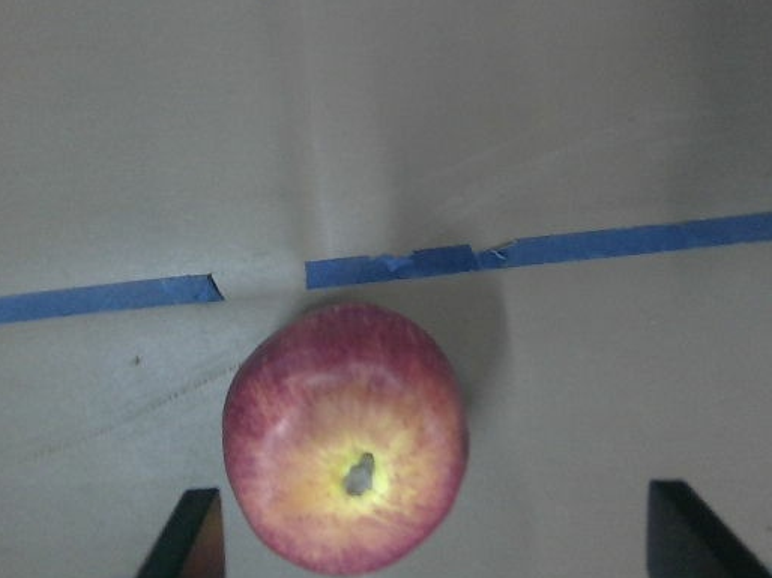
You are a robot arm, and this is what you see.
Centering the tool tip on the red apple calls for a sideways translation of 2.0 cm left.
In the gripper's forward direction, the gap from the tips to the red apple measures 3.0 cm.
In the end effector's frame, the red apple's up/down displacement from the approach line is 0.3 cm up.
